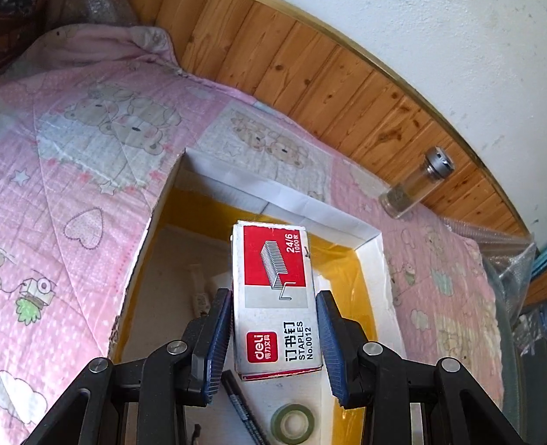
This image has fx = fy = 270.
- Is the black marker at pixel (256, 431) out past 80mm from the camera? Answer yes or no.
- yes
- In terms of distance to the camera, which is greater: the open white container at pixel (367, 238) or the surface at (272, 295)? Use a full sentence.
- Comparing the open white container at pixel (367, 238) with the surface at (272, 295), the object at greater depth is the open white container at pixel (367, 238).
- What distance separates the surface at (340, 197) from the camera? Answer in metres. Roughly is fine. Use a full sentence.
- From where the picture was taken, the surface at (340, 197) is about 0.50m away.
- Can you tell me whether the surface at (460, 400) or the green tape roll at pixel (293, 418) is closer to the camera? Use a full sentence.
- From the camera's viewpoint, the closer of the surface at (460, 400) and the green tape roll at pixel (293, 418) is the surface at (460, 400).
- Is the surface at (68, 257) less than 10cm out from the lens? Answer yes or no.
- no
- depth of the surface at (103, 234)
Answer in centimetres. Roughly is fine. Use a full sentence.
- The surface at (103, 234) lies at roughly 25cm from the camera.
